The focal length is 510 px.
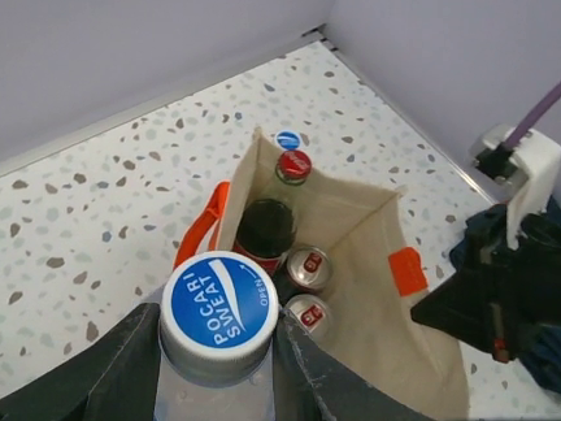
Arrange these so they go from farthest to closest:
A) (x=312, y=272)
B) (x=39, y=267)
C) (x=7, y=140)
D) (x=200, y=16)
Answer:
(x=200, y=16) → (x=7, y=140) → (x=39, y=267) → (x=312, y=272)

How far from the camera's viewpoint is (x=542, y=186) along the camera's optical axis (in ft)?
1.094

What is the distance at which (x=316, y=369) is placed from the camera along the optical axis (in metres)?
0.094

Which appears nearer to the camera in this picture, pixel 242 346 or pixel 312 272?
pixel 242 346

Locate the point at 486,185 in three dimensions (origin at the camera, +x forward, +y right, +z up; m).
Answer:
(0.873, 0.343, 0.042)

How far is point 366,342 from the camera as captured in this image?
0.511 m

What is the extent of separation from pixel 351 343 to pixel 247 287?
43.3 centimetres

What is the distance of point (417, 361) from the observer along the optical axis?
0.433 m

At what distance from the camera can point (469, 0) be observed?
0.785 meters

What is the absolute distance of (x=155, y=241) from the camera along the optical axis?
658 millimetres

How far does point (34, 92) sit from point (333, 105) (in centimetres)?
47.5

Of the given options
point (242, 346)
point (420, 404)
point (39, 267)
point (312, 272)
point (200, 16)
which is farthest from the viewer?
point (200, 16)

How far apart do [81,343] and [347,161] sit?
479 millimetres

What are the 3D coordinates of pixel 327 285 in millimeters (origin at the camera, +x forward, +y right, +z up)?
(581, 53, -85)

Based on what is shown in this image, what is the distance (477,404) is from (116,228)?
516 mm

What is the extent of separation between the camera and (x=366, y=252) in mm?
503

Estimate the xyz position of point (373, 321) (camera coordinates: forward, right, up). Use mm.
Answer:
(505, 91, -110)

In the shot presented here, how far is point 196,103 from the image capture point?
805 mm

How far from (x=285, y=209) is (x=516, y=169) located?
209 millimetres

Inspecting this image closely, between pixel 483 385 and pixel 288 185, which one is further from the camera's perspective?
pixel 483 385

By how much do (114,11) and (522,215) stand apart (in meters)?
0.527

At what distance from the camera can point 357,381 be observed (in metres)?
0.090

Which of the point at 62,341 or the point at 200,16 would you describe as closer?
the point at 62,341
